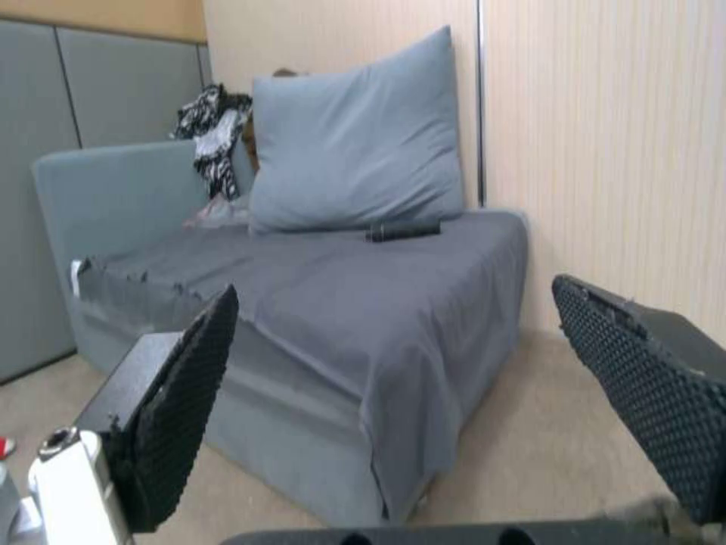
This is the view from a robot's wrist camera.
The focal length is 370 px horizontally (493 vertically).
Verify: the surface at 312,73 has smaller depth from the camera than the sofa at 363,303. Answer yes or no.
No.
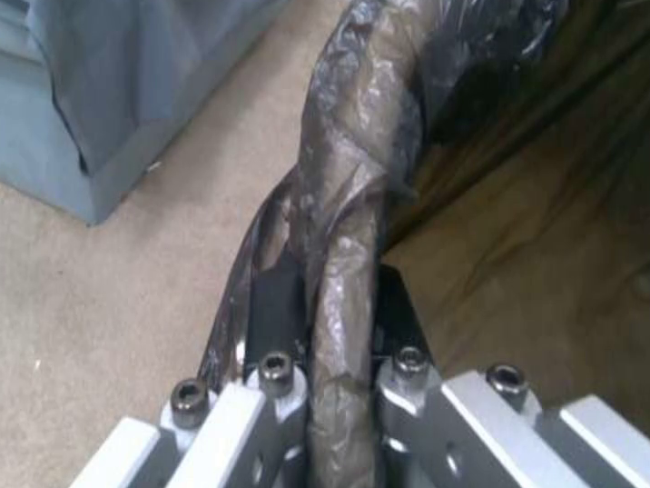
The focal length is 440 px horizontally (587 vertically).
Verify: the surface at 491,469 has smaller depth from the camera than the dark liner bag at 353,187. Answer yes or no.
Yes.
